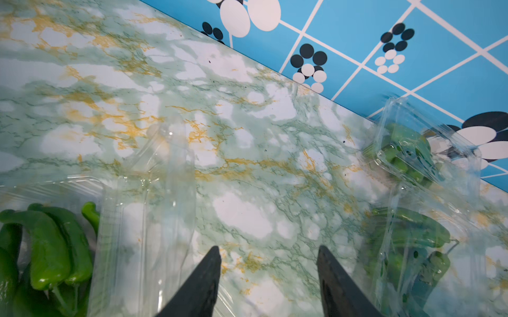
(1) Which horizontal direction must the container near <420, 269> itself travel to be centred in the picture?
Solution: Left
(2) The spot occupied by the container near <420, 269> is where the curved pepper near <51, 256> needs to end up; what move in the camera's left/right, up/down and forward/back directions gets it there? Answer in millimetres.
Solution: Right: 389mm, down: 54mm, forward: 71mm
